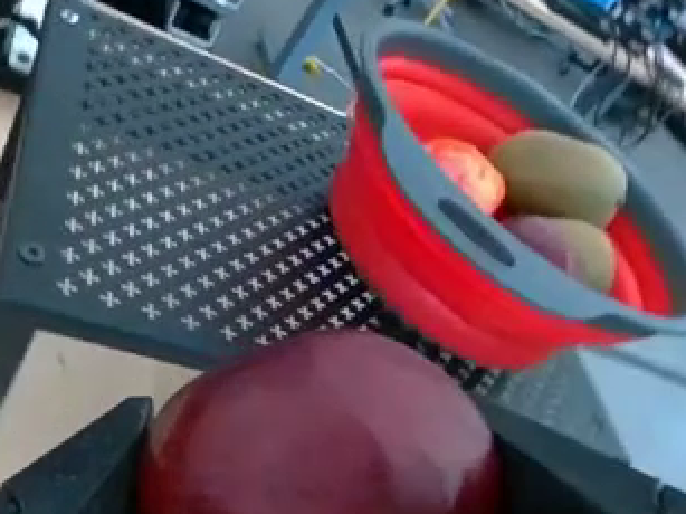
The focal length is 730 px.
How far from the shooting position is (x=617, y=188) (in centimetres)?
39.7

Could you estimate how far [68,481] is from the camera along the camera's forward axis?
0.230ft

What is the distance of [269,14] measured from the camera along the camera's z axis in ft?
10.171

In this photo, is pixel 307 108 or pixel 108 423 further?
pixel 307 108

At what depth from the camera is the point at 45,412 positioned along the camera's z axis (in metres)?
0.352

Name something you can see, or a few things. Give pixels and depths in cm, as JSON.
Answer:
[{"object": "red bowl", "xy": [497, 264], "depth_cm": 25.9}, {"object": "dark-red ball", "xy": [320, 488], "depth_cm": 7.4}]

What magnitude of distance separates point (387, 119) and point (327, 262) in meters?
0.087

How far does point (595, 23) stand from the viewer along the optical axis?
8.481 ft

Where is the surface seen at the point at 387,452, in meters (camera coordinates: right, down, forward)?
(0.004, 0.021, 0.076)

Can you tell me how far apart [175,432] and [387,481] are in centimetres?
2.4

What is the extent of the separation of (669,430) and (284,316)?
9.132ft

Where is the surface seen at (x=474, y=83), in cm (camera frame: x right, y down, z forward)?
(7.1, -9.6, 42.3)

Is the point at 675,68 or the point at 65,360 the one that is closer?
the point at 65,360

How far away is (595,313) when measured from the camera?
27.2 centimetres

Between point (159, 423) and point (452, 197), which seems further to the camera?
point (452, 197)

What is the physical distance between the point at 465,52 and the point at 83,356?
269 millimetres

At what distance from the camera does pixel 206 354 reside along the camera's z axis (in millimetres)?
260

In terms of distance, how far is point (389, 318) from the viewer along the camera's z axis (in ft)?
1.122
